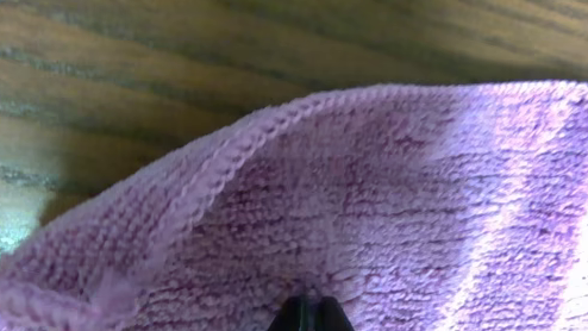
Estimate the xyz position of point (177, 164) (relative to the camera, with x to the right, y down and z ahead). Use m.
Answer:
(-0.024, 0.000, 0.082)

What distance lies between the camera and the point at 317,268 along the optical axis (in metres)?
0.09

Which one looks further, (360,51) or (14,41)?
(360,51)

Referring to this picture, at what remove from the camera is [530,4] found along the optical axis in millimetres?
109

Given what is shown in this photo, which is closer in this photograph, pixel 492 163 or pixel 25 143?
pixel 25 143

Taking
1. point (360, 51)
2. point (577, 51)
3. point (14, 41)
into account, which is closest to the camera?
point (14, 41)

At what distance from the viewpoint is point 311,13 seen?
0.298ft

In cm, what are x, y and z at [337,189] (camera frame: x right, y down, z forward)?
(1.0, 0.6, 9.2)

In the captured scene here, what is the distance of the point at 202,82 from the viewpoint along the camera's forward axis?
8.6 centimetres

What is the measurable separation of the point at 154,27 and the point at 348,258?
0.07 m

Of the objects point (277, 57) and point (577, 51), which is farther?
point (577, 51)

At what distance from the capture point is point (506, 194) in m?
0.10

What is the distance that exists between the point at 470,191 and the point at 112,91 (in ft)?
0.29

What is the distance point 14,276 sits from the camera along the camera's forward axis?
3.09 inches

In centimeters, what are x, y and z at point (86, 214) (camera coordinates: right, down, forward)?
(-4.3, 1.0, 8.1)

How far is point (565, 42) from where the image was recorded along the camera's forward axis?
11.5 cm

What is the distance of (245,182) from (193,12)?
0.124ft

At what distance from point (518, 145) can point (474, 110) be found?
18mm

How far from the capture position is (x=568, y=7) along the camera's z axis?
0.372ft

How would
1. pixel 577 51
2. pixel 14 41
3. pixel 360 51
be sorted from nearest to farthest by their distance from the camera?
1. pixel 14 41
2. pixel 360 51
3. pixel 577 51

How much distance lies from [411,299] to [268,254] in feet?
0.14

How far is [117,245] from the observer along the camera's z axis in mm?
79
